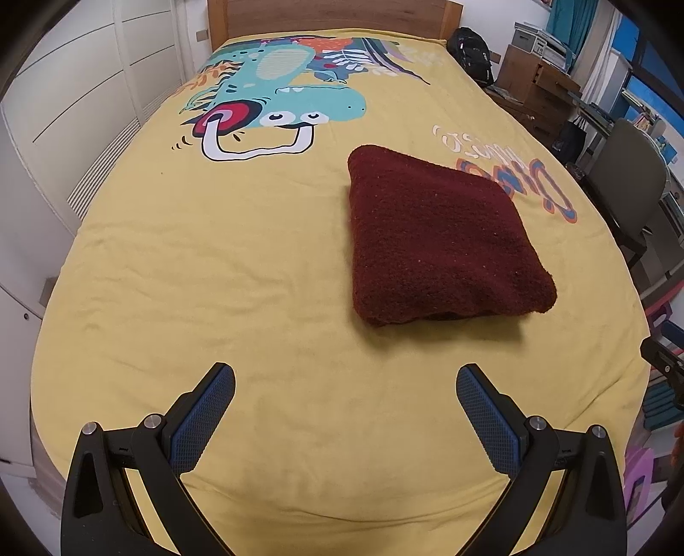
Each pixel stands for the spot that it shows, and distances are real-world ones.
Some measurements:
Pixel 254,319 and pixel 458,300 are 8.7 inches apart.
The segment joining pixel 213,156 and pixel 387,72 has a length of 32.0 inches.
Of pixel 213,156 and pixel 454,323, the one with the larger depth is pixel 213,156.
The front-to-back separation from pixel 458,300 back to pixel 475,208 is 1.5 inches.
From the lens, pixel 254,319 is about 11.3 inches away.
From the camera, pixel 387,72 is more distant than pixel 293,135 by 12.2 inches.
